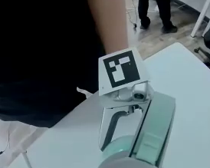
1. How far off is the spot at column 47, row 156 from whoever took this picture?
~0.348 m.
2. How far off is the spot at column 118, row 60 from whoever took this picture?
~0.203 m.
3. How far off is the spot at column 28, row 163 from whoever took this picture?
~0.346 m.
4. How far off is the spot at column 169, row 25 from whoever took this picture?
~1.659 m.
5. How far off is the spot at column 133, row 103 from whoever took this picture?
~0.216 m.
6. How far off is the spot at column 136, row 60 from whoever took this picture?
~0.198 m.
